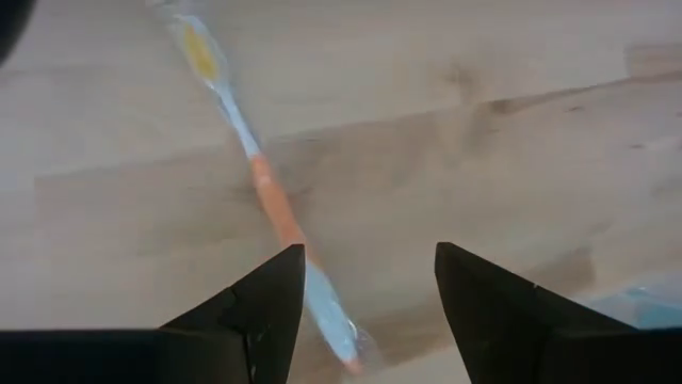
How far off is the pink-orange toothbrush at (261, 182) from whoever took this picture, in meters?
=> 0.167 m.
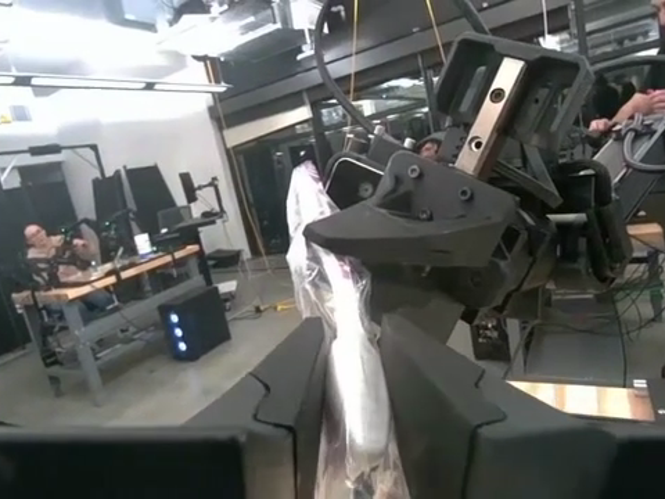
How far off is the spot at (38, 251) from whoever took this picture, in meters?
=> 3.497 m.
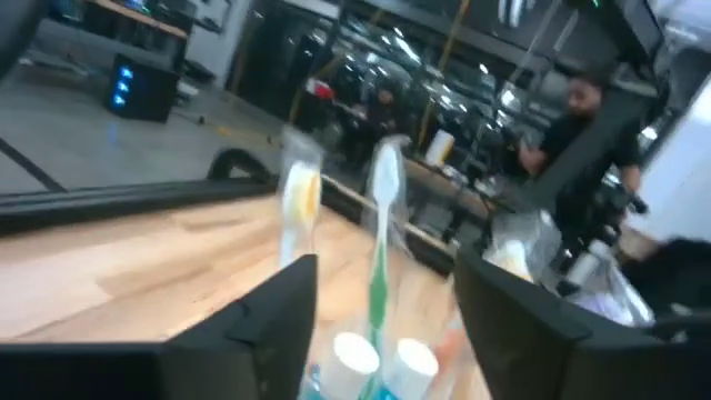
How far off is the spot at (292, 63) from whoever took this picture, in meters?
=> 4.930 m.
